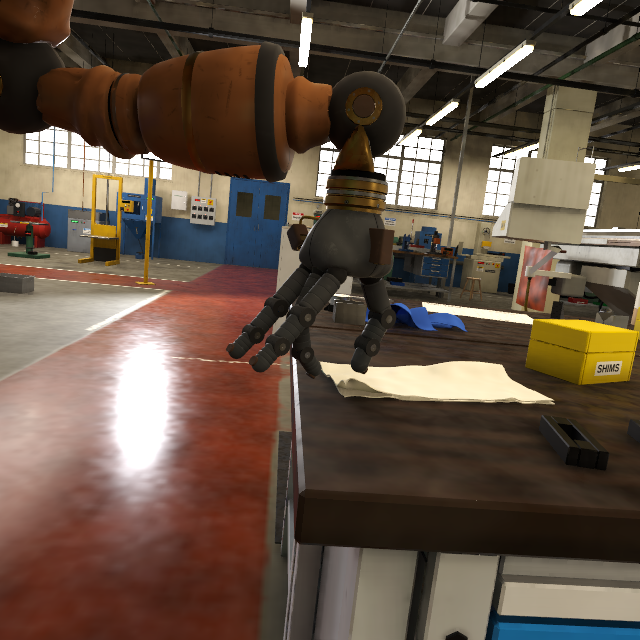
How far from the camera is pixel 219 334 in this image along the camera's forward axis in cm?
471.7

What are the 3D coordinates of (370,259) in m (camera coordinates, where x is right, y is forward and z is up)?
(0.046, 0.462, 0.055)

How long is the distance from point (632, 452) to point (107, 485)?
186.0 cm

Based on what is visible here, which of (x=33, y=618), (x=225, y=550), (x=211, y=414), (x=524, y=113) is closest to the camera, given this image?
(x=33, y=618)

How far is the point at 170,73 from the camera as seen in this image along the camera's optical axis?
0.446 meters

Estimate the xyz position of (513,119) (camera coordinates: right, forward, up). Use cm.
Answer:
(492.0, 1301.9, 509.8)

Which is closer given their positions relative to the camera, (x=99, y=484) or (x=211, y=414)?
(x=99, y=484)

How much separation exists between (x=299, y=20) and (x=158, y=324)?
5667mm

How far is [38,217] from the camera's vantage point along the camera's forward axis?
12231 mm

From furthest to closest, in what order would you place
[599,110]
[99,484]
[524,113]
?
1. [524,113]
2. [599,110]
3. [99,484]

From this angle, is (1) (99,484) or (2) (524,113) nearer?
(1) (99,484)

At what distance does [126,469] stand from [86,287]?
209.84 inches

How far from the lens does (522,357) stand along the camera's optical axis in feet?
2.788

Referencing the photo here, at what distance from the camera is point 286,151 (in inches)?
18.59

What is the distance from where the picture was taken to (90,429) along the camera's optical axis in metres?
2.374

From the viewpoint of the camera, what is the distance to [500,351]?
0.882 metres

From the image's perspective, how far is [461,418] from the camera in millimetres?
510

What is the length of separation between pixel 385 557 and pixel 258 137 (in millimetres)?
349

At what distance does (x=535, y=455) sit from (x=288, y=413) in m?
2.481

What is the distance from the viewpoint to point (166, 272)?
31.751ft

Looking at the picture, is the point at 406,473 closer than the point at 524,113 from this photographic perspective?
Yes

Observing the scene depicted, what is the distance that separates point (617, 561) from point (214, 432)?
7.481ft

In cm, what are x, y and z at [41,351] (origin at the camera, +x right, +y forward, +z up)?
(-193.6, 355.9, -21.9)
